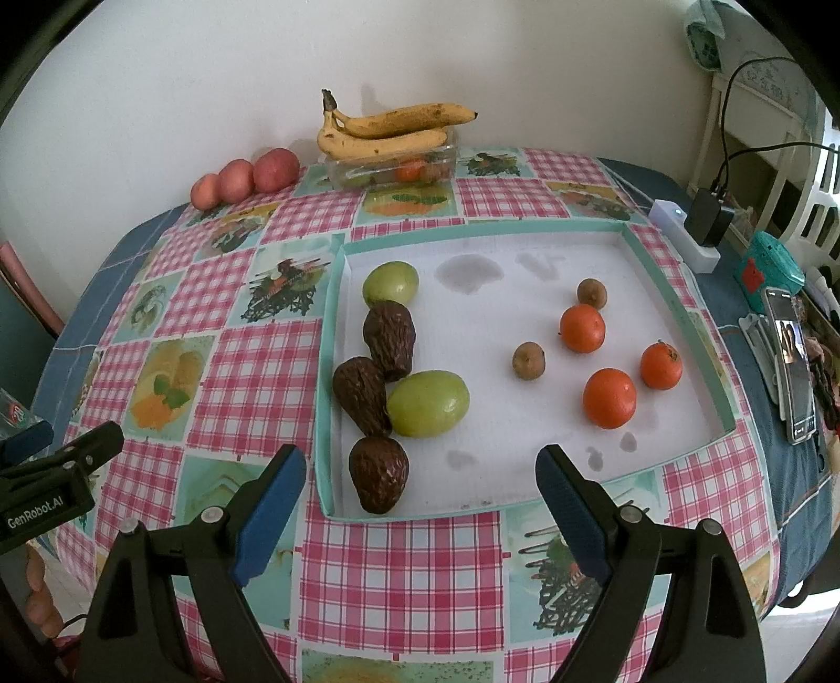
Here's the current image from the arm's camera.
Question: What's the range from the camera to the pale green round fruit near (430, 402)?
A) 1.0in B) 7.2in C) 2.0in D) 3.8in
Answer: B

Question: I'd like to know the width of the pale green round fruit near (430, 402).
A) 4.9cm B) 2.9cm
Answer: A

